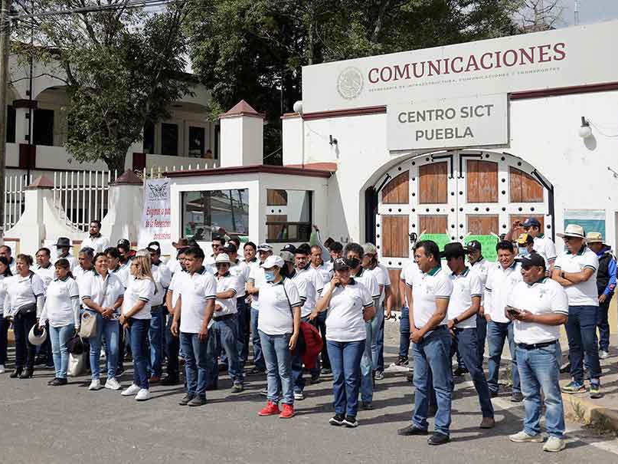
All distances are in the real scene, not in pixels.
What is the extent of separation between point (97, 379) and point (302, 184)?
6954 millimetres

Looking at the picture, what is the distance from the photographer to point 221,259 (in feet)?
26.5

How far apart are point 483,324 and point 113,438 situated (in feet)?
14.7

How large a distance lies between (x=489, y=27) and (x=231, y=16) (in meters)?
9.10

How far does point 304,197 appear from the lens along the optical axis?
574 inches

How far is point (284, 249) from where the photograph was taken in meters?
8.65

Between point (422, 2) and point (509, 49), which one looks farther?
point (422, 2)

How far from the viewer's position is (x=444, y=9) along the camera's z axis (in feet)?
76.6

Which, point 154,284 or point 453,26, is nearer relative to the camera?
point 154,284

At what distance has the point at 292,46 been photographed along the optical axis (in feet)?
76.9

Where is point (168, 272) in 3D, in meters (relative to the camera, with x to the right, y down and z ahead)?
(-1.87, 0.54, 9.46)

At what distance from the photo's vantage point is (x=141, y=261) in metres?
8.35

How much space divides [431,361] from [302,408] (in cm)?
180

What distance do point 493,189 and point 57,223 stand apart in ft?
32.2

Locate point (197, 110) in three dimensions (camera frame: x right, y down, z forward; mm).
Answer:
(-4992, -5436, 32033)

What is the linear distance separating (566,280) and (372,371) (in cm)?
233

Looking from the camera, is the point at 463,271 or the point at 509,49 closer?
the point at 463,271

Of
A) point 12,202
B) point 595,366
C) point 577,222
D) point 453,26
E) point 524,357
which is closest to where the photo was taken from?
point 524,357

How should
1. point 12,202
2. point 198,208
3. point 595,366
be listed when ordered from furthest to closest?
point 12,202 → point 198,208 → point 595,366

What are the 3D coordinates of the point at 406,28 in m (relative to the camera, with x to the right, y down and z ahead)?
(3.13, -6.54, 23.20)

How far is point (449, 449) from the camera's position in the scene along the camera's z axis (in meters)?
6.10

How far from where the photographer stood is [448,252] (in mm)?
6902

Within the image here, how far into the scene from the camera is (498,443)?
627cm
